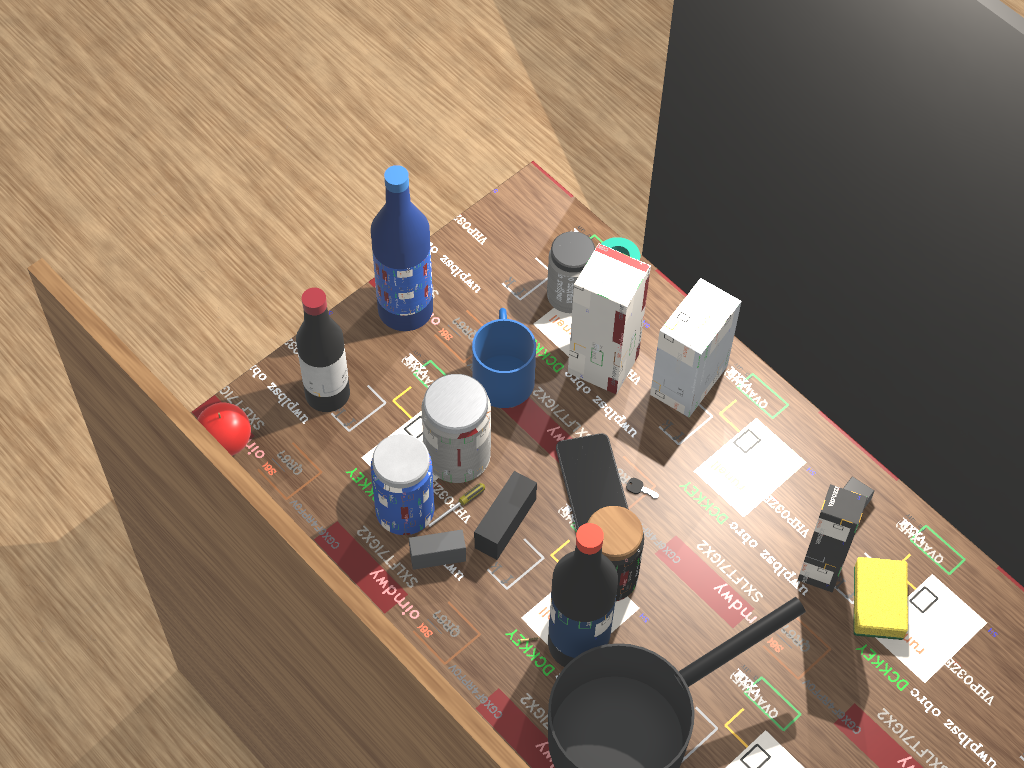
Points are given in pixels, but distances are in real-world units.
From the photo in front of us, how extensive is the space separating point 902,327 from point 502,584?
0.787m

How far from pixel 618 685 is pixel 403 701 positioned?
453 millimetres

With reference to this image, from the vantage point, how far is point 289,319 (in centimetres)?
337.6

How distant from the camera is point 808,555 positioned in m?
2.299

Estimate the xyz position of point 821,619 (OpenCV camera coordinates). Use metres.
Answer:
(0.386, 0.294, 2.338)

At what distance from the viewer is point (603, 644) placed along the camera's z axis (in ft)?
7.406

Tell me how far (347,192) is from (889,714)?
1.649m

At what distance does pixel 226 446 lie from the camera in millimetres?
2400

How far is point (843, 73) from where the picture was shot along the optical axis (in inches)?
98.23

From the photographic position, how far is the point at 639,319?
7.961 feet

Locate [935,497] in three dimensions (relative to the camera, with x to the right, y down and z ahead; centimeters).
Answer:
(67.5, 18.1, 298.6)

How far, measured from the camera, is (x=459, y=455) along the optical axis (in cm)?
235.9

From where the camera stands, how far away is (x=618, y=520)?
7.403 ft

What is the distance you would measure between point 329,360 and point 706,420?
50.7 centimetres

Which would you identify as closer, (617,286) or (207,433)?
(207,433)

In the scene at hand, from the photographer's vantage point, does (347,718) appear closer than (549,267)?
Yes
